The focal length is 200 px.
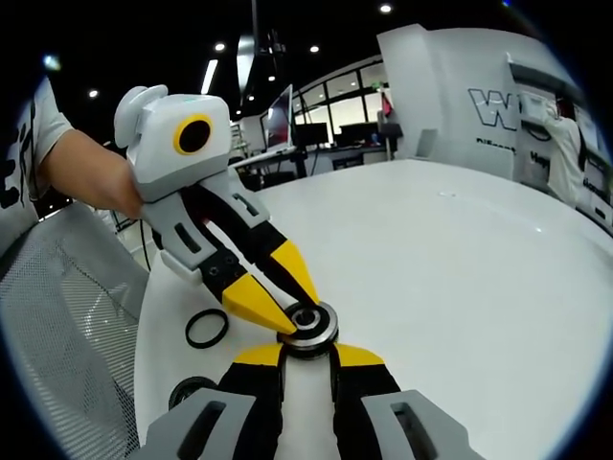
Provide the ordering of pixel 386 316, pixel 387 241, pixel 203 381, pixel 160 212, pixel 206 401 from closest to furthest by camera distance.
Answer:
pixel 206 401 < pixel 203 381 < pixel 160 212 < pixel 386 316 < pixel 387 241

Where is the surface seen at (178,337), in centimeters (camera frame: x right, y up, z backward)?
(-11.8, -8.5, -14.1)

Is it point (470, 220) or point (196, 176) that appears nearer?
point (196, 176)

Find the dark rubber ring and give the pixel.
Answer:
[208, 329]

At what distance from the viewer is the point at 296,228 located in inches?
12.12

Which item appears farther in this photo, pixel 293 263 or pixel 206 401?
pixel 293 263

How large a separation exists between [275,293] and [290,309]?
1.90 inches

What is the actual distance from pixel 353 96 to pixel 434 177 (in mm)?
3264

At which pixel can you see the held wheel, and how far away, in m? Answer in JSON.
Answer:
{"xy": [313, 327], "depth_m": 0.120}

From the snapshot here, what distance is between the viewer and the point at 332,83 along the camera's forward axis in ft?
9.636

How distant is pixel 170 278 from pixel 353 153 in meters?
2.096

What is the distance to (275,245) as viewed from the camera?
0.137 meters

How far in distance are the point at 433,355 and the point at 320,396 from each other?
0.078 meters

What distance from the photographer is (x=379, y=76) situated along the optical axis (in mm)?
2187

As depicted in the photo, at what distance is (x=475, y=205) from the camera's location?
307 mm

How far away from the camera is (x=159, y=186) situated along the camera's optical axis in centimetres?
10.1

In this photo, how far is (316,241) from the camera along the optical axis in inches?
10.26

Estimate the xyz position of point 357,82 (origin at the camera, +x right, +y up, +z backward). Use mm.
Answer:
(826, 2716, -2553)

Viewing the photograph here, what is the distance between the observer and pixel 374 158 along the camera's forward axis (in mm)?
2081
